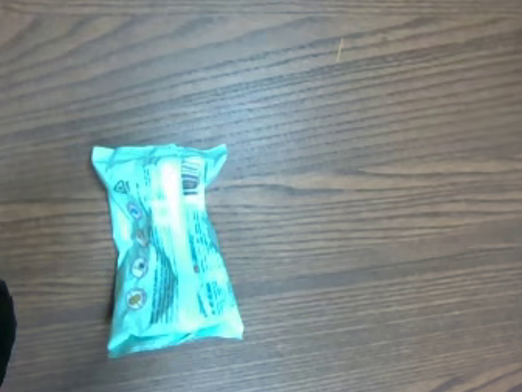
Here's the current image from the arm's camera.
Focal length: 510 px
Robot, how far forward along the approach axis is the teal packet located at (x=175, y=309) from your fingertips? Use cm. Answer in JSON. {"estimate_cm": 15.5}
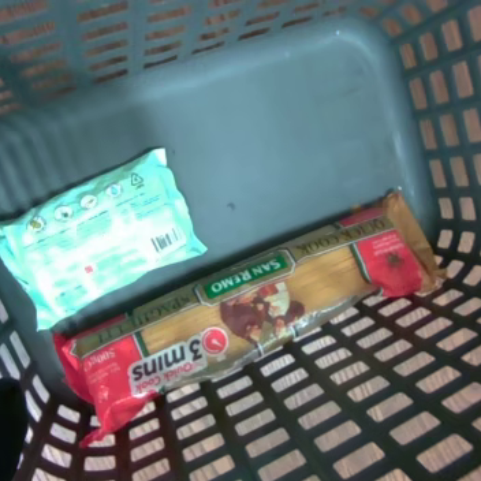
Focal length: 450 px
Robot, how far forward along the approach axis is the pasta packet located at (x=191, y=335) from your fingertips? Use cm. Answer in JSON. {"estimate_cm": 18.5}
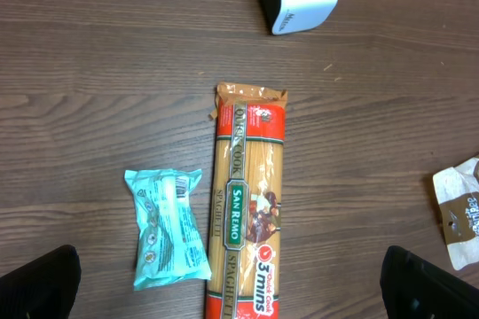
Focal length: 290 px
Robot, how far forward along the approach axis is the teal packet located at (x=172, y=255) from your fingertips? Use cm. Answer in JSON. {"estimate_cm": 15.9}
